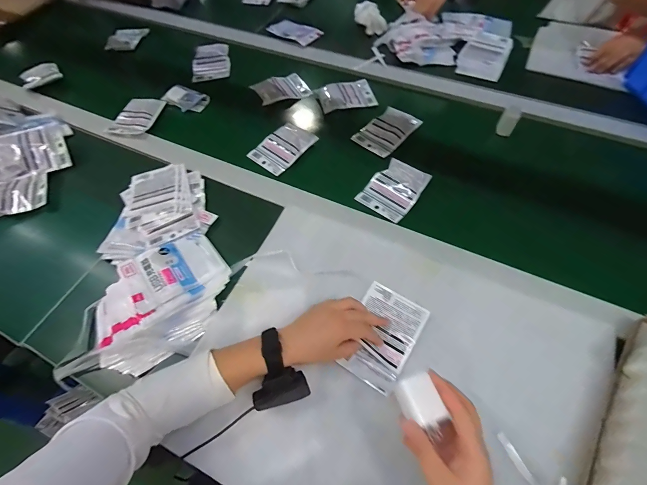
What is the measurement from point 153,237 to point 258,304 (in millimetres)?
233

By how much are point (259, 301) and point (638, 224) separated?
0.719 meters

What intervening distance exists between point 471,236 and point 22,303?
43.71 inches

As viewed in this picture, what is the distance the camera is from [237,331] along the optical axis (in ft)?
1.592

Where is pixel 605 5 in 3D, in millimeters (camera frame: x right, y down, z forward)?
(751, -632, 849)

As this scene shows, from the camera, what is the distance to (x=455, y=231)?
0.828 m

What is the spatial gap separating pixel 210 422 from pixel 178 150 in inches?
24.54

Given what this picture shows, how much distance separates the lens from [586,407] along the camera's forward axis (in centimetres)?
39.7

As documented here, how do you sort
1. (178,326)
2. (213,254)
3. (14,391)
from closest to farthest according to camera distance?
(178,326)
(213,254)
(14,391)

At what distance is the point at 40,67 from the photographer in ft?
2.644

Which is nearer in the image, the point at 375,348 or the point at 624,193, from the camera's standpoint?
the point at 375,348

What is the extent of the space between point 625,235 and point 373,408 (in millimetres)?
599

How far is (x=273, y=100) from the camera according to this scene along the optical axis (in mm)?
758

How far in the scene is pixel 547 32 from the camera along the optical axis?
2.758 ft

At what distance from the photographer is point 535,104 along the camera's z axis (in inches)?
28.18

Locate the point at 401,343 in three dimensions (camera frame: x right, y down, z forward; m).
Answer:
(0.114, 0.148, 0.468)

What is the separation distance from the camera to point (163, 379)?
40.6 centimetres

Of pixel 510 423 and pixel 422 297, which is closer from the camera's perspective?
pixel 510 423

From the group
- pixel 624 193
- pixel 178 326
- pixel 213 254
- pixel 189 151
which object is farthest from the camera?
pixel 189 151

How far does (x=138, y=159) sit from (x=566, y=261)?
1.011m

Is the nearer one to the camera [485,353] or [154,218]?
[485,353]

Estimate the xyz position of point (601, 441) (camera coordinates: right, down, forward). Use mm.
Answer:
(330, 237, 379)

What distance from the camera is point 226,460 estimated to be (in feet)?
1.313
